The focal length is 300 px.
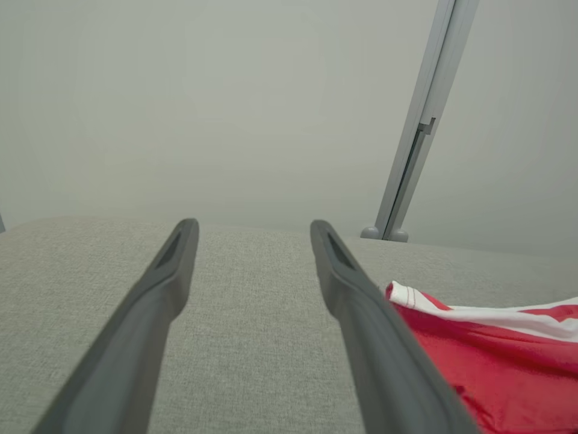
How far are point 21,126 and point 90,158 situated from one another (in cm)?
17.1

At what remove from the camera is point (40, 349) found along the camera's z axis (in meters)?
0.20

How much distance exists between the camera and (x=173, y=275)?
79 mm

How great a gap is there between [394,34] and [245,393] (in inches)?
24.35

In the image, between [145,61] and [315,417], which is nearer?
[315,417]

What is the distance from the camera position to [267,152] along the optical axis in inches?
25.42

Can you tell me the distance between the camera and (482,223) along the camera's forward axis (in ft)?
2.41

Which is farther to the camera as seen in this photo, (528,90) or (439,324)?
(528,90)

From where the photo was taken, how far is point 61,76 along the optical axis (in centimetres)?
55.9

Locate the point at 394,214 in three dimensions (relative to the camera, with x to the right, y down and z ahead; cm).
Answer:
(25.2, -0.7, 73.3)

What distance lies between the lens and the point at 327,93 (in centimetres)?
59.3

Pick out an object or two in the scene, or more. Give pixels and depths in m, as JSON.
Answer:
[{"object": "garment", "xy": [528, 355], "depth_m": 0.242}]

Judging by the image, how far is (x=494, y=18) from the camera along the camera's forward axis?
540 mm

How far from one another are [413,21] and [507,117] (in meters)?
0.28

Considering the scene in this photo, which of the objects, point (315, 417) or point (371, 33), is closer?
point (315, 417)

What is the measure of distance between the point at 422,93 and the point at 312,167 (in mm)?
262

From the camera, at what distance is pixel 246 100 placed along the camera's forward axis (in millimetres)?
595

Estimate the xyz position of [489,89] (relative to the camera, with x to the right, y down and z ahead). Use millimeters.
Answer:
(393, -251, 596)
